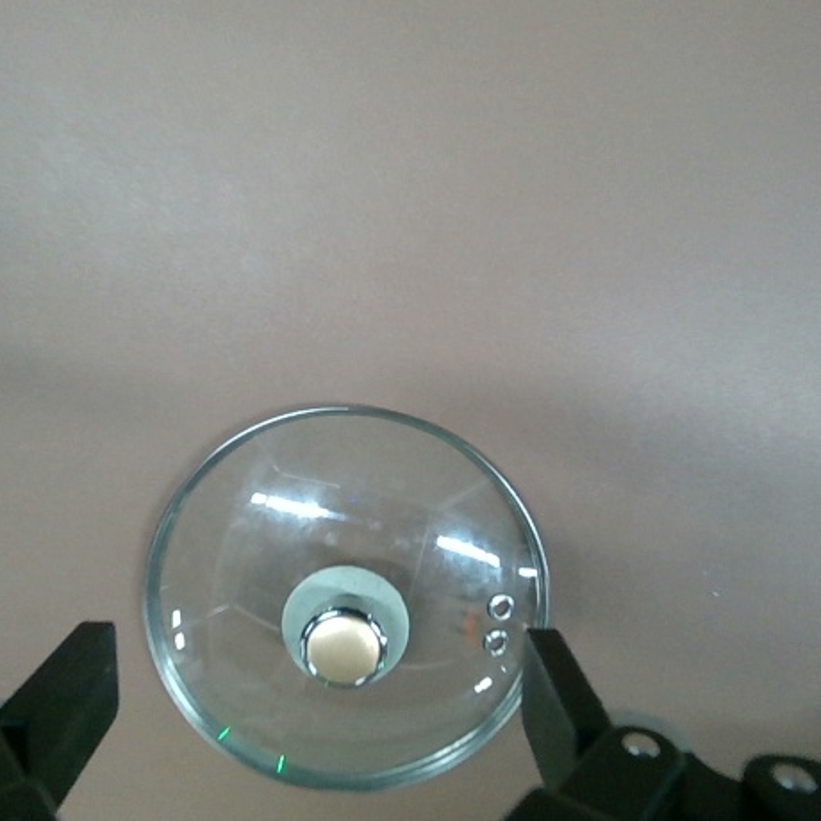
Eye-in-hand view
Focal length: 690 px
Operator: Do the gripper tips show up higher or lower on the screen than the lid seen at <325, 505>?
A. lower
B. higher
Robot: A
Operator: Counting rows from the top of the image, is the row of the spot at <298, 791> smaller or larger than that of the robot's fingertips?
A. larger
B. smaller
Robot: A
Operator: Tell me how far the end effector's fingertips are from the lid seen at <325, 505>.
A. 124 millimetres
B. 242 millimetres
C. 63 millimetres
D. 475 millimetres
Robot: B
